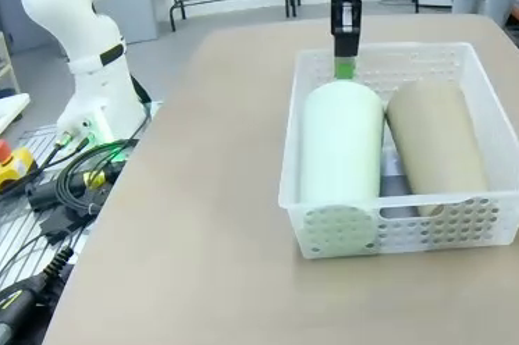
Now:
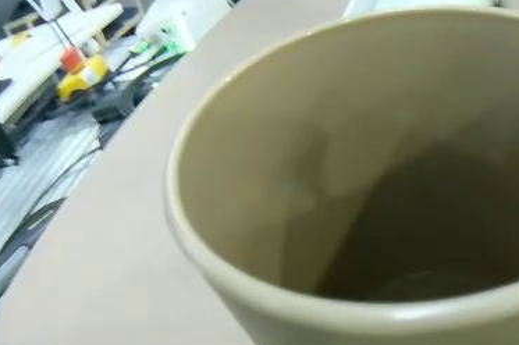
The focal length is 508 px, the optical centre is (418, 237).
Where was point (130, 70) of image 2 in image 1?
[58, 161]
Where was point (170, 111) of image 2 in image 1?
[138, 203]
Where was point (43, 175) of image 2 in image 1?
out of view
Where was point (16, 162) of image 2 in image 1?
out of view
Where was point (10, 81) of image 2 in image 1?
out of view
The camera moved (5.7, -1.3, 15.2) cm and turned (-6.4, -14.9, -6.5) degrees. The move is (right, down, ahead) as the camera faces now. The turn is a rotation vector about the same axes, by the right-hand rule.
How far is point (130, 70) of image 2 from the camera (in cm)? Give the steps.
In image 1: (58, 161)
Lens distortion: too large to triangulate
Depth by eye ≈ 69.9 cm
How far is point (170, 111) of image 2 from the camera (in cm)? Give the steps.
In image 1: (138, 203)
Lens distortion: too large to triangulate
Depth by eye ≈ 40.2 cm
